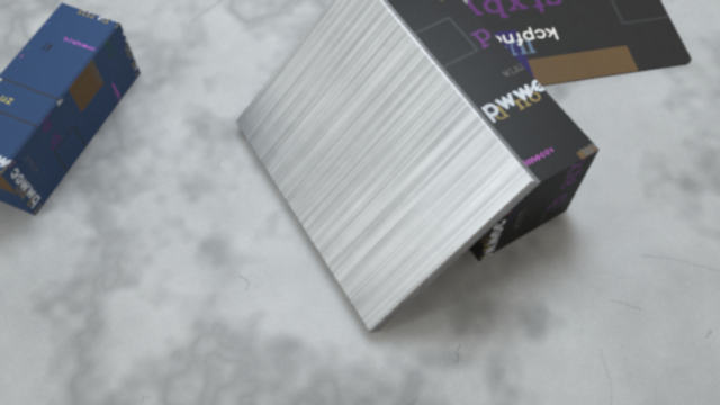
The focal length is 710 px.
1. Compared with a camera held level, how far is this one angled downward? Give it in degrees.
61
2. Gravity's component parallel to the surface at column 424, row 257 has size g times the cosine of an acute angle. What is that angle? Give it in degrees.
47
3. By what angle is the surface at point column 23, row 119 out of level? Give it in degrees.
0
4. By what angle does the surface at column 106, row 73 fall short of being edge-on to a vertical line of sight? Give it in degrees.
0
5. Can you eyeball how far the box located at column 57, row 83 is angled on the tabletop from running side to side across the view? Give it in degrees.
67
